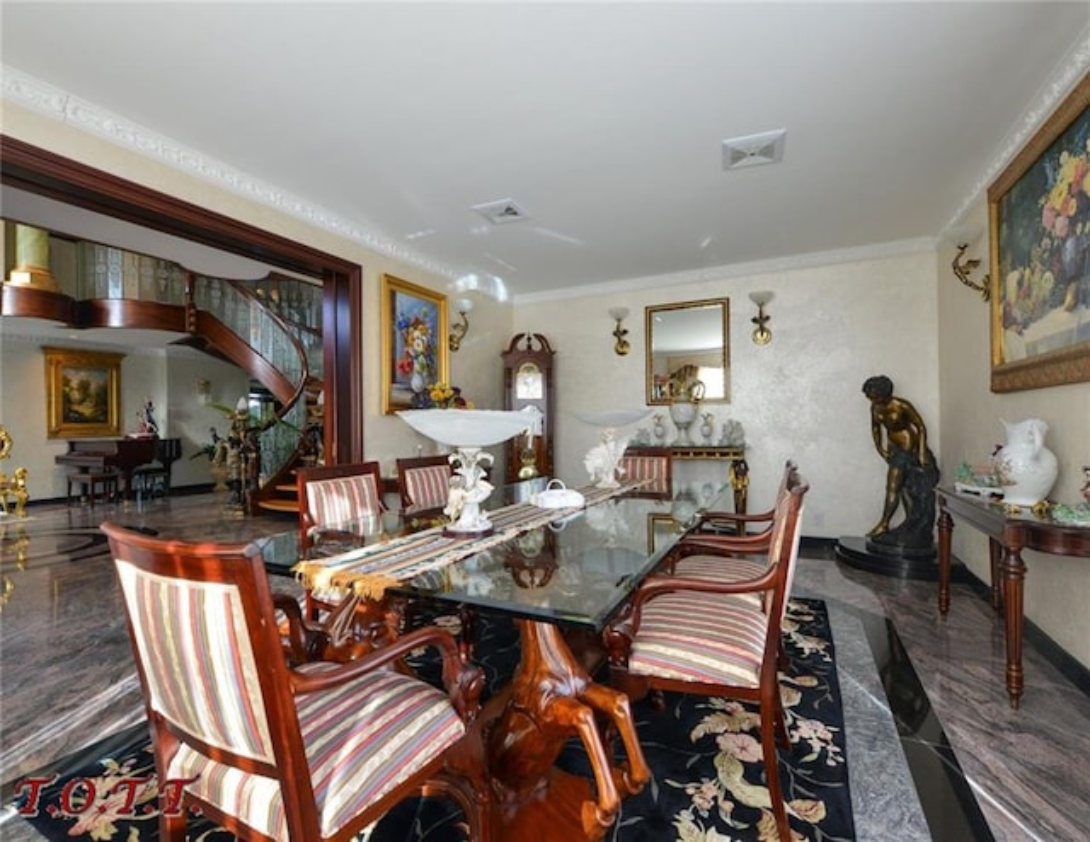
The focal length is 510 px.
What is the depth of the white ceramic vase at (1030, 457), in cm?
222.3
